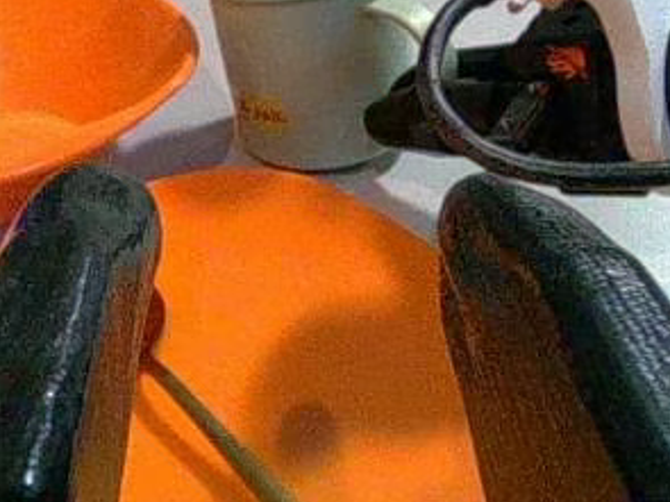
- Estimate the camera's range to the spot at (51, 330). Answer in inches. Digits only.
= 2.6
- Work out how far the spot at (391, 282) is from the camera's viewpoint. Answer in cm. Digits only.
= 30.2
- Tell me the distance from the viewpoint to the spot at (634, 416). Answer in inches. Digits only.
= 2.5
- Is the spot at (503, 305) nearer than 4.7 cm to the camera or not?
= no
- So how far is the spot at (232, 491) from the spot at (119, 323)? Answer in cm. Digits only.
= 17.7
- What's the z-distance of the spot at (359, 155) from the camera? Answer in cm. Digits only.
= 36.2
